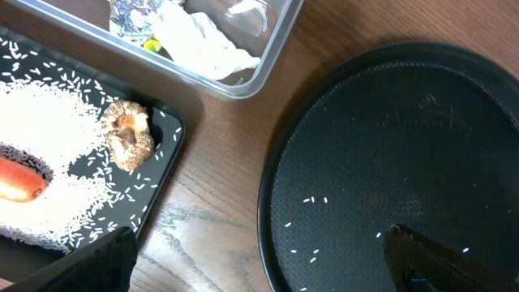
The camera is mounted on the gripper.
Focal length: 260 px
Q: Is the white tissue at x=203, y=52 less than 300 millimetres from where the fingers end? (Y/N)
A: Y
Q: How far should you strafe to line up with the carrot at x=22, y=183? A rough figure will do.
A: Probably 209 millimetres to the left.
Q: What's the straight-line gap from fingertip to the round black tray at x=395, y=147? A rough figure will do.
A: About 248 millimetres.
Q: Give the along-axis distance from the fingertip plane to the carrot at x=22, y=183. A rough figure will do.
A: Still 119 millimetres.
